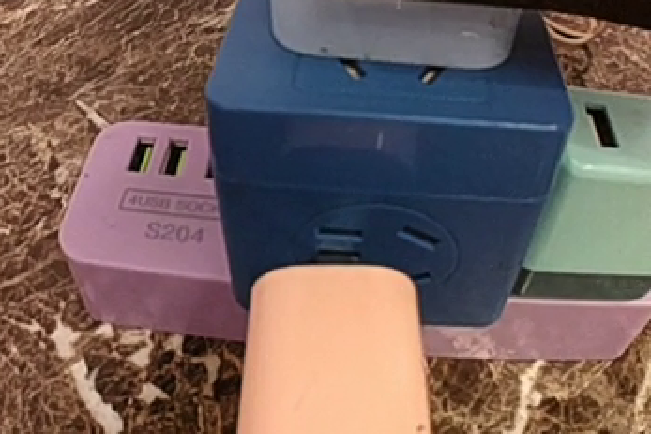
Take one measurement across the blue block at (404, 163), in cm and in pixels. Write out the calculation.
Actual size ≈ 5.8 cm
Endpoints: (210, 119), (546, 195)
Apparent size = √((546 − 210)² + (195 − 119)²) = 344 px
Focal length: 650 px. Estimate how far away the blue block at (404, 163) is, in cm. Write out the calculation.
Distance = focal length × actual size ÷ apparent size = 650 × 5.8 ÷ 344 = 11.0 cm
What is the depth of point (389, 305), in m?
0.091
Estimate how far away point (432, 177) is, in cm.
10.4
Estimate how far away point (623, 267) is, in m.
0.130
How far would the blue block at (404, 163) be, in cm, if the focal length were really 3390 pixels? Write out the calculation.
Distance = focal length × actual size ÷ apparent size = 3390 × 5.8 ÷ 344 = 57.2 cm
